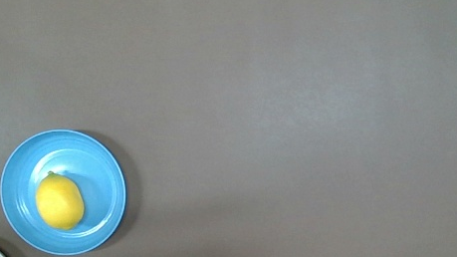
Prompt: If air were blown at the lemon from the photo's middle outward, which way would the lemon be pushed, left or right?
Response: left

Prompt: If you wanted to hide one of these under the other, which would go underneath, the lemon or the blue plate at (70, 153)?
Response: the lemon

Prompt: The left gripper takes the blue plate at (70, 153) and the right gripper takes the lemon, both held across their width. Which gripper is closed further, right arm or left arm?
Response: right arm

